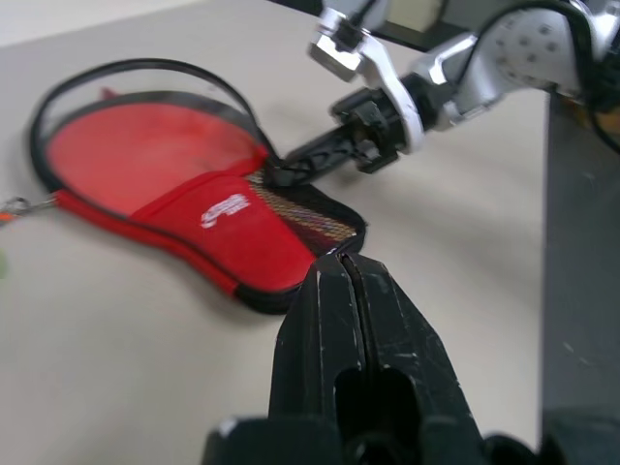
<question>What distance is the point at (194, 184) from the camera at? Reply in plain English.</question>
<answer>The point at (194, 184) sits 27.1 cm from the camera.</answer>
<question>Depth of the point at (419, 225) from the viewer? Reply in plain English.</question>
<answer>The range from the camera to the point at (419, 225) is 29.6 cm.</answer>
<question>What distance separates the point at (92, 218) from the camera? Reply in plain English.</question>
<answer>The camera sees the point at (92, 218) at a depth of 24.6 cm.</answer>
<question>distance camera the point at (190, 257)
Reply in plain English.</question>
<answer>The camera is separated from the point at (190, 257) by 23.3 cm.</answer>
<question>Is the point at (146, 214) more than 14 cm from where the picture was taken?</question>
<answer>Yes.</answer>
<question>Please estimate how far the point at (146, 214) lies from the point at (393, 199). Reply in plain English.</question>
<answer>The vector from the point at (146, 214) to the point at (393, 199) has a length of 18.7 cm.</answer>
